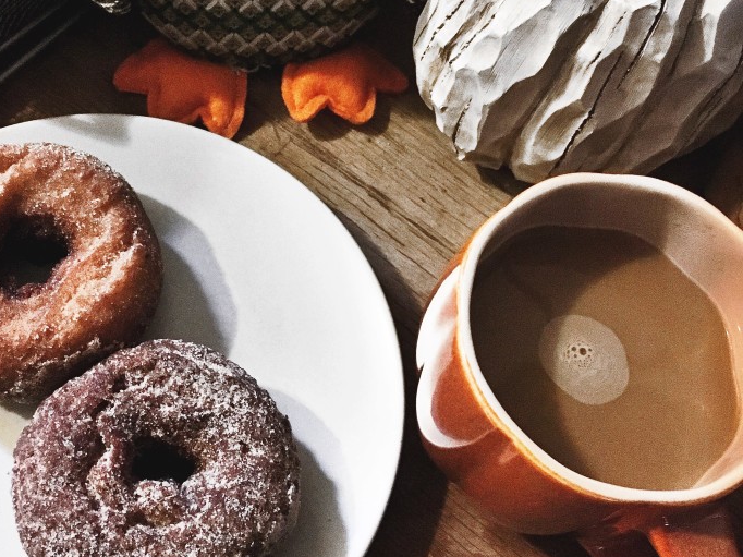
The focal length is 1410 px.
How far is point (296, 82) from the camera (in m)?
0.57
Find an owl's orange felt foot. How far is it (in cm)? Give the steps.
Pixel: (184, 86)
Opposite edges: (122, 63), (242, 109)
Size in pixels = √((242 - 122)² + (109 - 63)²) = 129 px
Physical size ≈ 5.2 cm
Depth = focal length × physical size / size in pixels = 1410 × 5.2 / 129 = 56.8 cm
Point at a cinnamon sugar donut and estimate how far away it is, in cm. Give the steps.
Pixel: (155, 482)
Opposite edges: (26, 551), (282, 414)
Size in pixels = √((282 - 26)² + (551 - 414)²) = 290 px
Physical size ≈ 9.6 cm
Depth = focal length × physical size / size in pixels = 1410 × 9.6 / 290 = 46.7 cm
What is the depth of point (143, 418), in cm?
47.8
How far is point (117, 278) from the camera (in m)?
0.50
